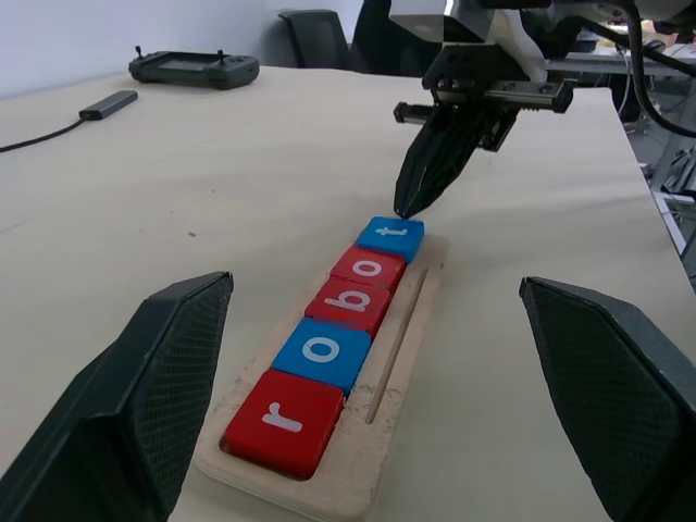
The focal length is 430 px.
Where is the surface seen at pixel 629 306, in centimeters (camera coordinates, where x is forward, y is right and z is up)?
(7.6, 5.1, -0.8)

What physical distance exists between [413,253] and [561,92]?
108 millimetres

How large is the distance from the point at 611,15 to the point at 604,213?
12.1cm

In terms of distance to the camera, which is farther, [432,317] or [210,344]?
[432,317]

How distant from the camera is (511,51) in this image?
8.81 inches

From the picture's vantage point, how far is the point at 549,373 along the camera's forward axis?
0.091 meters

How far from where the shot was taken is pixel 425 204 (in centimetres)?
23.9

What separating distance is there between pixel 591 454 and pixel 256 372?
0.368 ft

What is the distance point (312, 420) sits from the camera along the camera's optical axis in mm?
133

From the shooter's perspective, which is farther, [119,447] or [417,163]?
[417,163]

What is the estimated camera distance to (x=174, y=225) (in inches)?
10.54

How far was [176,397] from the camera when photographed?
70 mm

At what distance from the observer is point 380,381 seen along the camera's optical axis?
15.2 centimetres

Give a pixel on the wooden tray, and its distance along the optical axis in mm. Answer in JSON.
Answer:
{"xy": [405, 350], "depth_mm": 167}

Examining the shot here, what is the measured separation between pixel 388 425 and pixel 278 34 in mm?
1079

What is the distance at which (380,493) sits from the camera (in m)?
0.135

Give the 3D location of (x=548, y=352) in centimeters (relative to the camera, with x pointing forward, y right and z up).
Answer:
(9.2, 4.3, -1.9)

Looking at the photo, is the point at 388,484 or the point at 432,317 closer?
the point at 388,484
